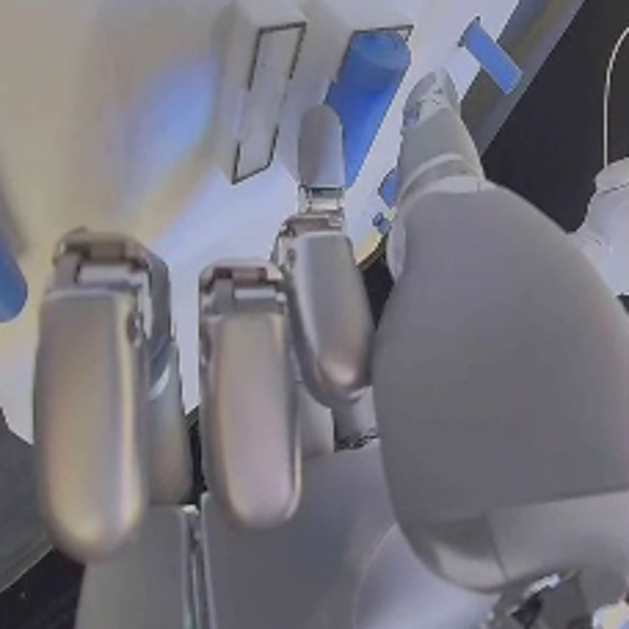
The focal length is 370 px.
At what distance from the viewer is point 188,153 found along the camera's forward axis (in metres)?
0.12

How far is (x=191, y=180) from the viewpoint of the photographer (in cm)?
13.5

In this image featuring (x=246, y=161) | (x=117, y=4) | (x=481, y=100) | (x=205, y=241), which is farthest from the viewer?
(x=481, y=100)

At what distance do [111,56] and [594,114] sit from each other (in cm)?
71.9

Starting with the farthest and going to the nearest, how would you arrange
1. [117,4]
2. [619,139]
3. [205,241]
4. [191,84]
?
[619,139] > [205,241] > [191,84] > [117,4]

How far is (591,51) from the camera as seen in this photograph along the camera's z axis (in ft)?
1.47

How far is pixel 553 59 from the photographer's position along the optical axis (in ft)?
1.64

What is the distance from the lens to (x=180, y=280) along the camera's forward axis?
18.0 cm

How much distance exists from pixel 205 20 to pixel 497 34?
0.27 m

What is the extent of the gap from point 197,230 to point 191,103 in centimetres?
5.9

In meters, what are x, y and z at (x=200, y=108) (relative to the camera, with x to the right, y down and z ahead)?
(-0.039, -0.051, 0.112)

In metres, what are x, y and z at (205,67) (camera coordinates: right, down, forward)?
(-0.035, -0.057, 0.101)

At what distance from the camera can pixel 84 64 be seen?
0.07 m

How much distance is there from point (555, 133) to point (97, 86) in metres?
0.72

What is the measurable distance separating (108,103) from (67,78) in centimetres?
1.4

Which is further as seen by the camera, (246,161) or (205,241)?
(205,241)

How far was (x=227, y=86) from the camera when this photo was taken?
0.11m

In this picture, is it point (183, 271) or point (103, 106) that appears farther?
point (183, 271)

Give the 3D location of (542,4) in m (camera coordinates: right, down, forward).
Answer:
(0.226, -0.249, 0.272)

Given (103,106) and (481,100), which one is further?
(481,100)

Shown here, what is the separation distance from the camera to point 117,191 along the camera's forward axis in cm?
11.2

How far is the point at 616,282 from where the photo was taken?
0.834ft
